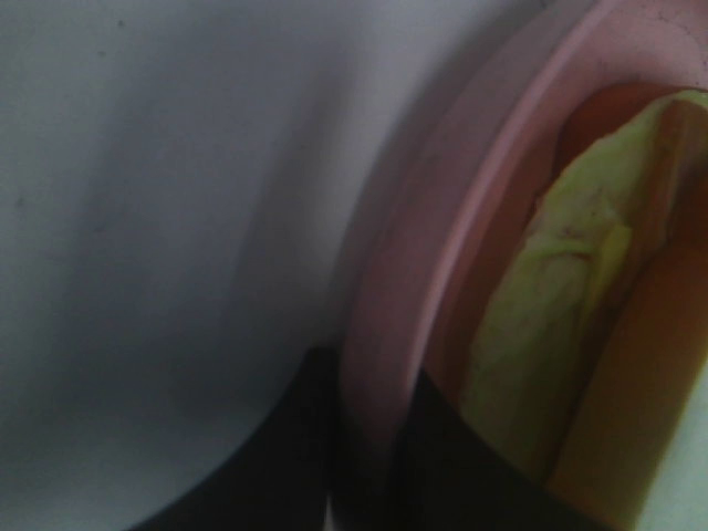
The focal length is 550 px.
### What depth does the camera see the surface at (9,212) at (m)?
The camera is 0.085 meters from the surface at (9,212).

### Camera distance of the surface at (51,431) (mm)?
It's 96 millimeters away.

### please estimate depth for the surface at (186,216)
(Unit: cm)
Approximately 10.1 centimeters.

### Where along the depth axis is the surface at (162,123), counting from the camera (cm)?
About 9.5 centimeters.

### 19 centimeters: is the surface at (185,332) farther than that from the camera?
no

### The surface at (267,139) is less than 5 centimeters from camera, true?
no

